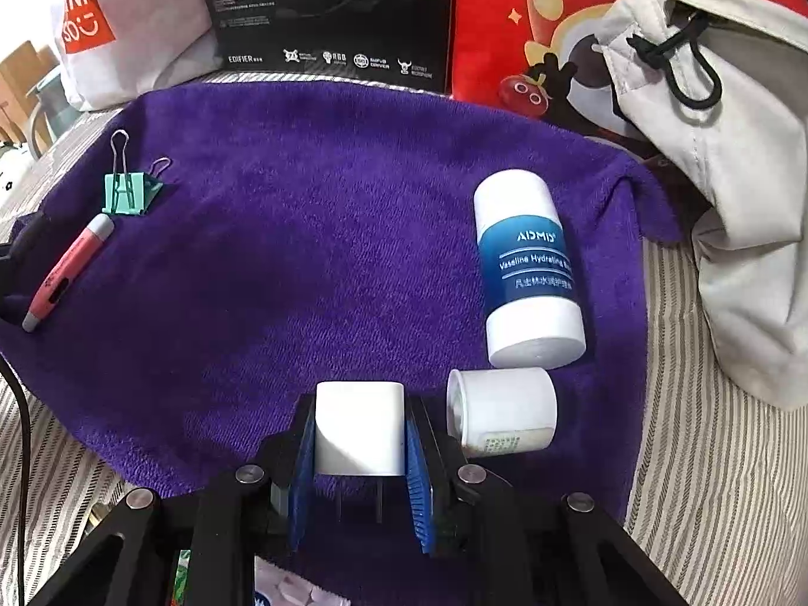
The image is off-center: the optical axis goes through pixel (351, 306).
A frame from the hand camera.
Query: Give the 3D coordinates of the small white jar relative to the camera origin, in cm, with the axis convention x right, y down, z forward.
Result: 4.2, 2.9, 10.0
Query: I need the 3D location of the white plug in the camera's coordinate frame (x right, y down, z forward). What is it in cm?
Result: -0.1, 3.3, 10.1
